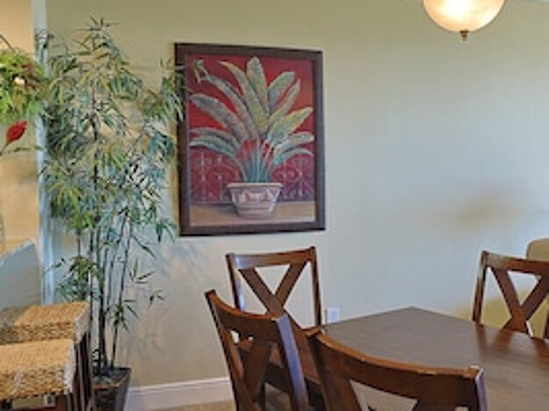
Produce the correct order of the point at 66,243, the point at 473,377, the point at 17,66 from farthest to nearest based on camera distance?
1. the point at 66,243
2. the point at 17,66
3. the point at 473,377

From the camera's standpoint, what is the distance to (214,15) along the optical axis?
142 inches

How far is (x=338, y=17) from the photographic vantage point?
372 centimetres

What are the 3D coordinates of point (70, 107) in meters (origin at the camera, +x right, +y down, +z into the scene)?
(-0.98, -0.49, 3.28)

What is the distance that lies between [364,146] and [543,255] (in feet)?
4.18

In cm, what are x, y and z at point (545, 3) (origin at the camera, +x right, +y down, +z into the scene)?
(190, -142, 400)

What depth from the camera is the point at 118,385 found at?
131 inches

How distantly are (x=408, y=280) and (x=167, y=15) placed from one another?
7.02ft

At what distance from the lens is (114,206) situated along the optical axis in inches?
132

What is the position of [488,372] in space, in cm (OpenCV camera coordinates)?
(64, 50, 175)

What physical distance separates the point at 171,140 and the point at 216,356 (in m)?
1.27

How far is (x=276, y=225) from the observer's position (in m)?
3.69

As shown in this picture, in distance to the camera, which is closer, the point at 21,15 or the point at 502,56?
the point at 21,15

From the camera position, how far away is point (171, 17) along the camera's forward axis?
3552 mm

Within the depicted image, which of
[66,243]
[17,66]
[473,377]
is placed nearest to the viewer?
[473,377]

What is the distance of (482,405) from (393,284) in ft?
9.40

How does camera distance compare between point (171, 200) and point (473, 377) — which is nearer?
point (473, 377)

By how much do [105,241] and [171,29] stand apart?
121cm

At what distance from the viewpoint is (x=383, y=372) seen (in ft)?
3.65

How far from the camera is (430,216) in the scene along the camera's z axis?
3.90 meters

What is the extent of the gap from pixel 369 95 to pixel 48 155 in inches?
71.4

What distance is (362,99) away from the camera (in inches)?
148
